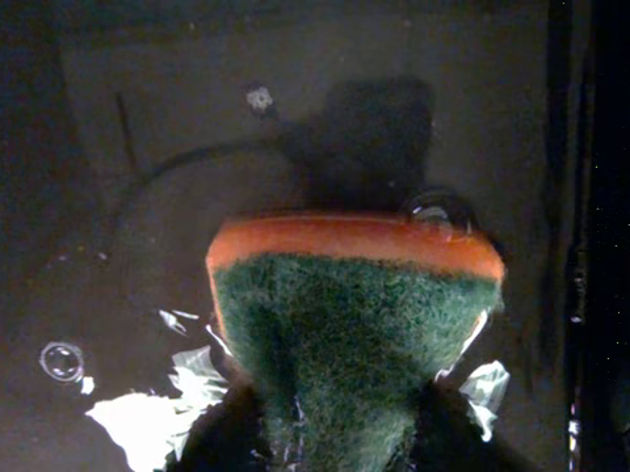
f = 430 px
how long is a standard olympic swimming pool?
an olympic swimming pool is 50 meters long.
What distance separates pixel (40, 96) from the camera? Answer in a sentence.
I'd estimate 10.1 centimetres.
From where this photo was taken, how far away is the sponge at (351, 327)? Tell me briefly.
Approximately 7.5 centimetres.
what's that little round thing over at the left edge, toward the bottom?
it looks like a clear bubble.
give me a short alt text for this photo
a two-tone scrubbing sponge pinched by a dark gripper above a dark, shiny surface with bubbles.
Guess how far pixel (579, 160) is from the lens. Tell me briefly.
Roughly 9.0 centimetres.
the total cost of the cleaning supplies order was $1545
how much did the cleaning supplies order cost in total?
the order cost $1545.
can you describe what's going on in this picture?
a dark gripper at the bottom of the view is holding an orange and green scouring sponge over a dark, wet-looking surface. there are a few bubbles around, and bright white reflections show up near the lower left and lower right.
